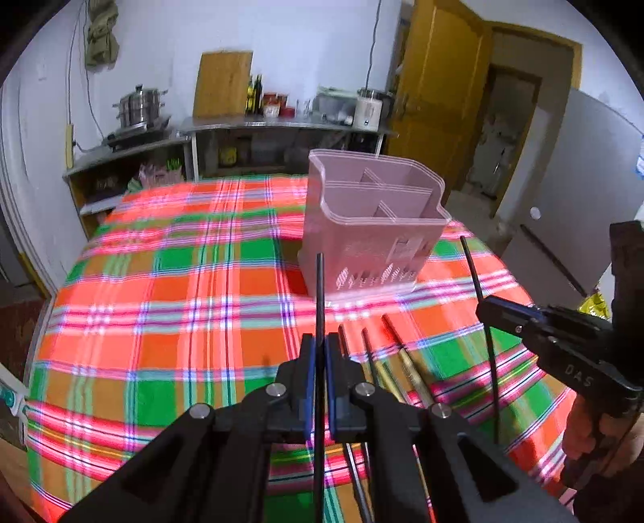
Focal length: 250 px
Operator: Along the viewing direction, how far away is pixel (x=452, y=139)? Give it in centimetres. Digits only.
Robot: 147.3
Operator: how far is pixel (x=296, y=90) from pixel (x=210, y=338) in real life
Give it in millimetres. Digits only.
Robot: 1615
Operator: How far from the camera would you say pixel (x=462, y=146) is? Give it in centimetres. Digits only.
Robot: 154.6
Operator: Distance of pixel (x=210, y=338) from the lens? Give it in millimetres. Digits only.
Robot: 220
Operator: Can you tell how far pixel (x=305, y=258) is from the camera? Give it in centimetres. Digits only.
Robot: 29.6
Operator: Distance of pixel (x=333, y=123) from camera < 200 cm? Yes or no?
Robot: Yes.
